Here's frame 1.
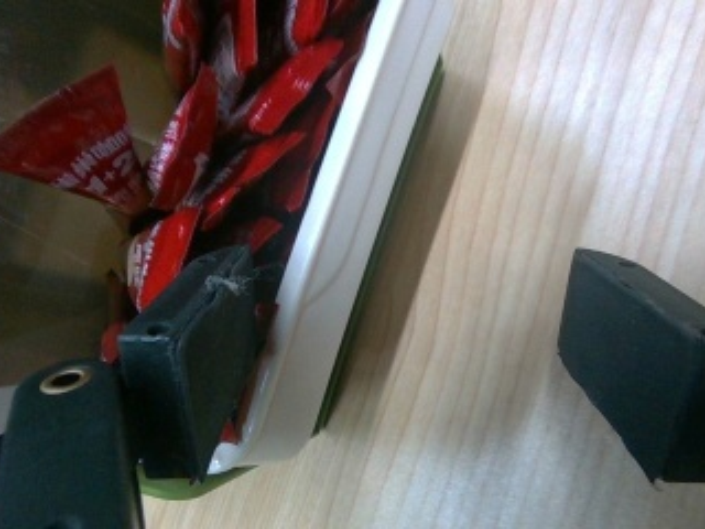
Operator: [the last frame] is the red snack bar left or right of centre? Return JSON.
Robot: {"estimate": "left"}
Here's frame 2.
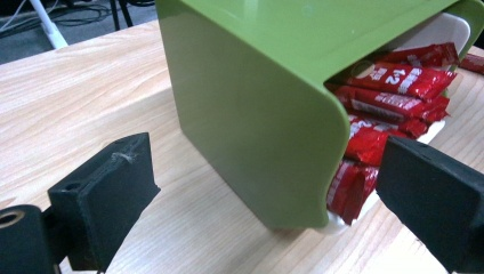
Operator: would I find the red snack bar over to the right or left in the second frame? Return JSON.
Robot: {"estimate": "right"}
